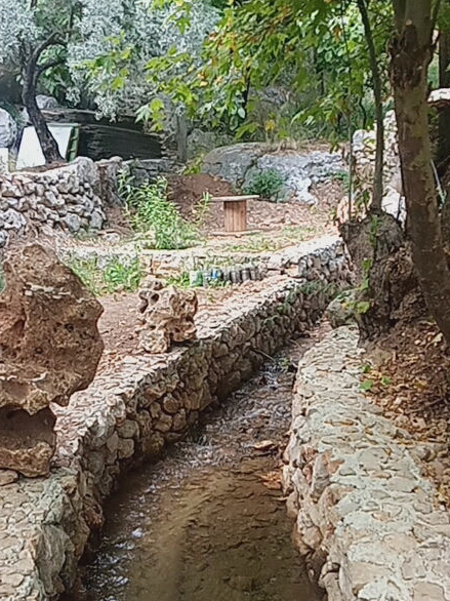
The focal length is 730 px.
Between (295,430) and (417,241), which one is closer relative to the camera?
(417,241)

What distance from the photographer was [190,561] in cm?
367

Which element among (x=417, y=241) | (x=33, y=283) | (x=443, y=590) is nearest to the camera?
(x=443, y=590)

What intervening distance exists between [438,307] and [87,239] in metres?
7.82

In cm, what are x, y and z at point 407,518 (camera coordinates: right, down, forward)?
(73, 87, 287)

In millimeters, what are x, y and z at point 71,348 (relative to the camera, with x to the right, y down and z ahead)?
(-768, 240, 3611)

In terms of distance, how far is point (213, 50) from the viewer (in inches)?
198

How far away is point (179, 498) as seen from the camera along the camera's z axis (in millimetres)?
4373

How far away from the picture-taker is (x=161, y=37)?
12.0 m

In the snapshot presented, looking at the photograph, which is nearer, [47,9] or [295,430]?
[295,430]

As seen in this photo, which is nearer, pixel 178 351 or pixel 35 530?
pixel 35 530

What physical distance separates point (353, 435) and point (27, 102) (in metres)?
10.2

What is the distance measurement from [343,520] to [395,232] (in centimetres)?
234

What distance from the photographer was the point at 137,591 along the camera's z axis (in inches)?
135

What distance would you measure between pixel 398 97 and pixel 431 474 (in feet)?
5.26

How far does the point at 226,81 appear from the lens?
5277 mm

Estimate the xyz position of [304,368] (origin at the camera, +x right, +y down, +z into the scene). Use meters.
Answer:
(0.53, 0.46, 4.84)

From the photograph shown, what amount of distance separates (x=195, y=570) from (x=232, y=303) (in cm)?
386

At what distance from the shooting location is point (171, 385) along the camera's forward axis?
5305 mm

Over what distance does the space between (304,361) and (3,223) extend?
18.3 feet

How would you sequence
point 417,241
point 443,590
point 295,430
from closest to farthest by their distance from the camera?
point 443,590, point 417,241, point 295,430

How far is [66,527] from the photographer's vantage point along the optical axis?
11.0ft

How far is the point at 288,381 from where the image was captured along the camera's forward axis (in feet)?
21.4
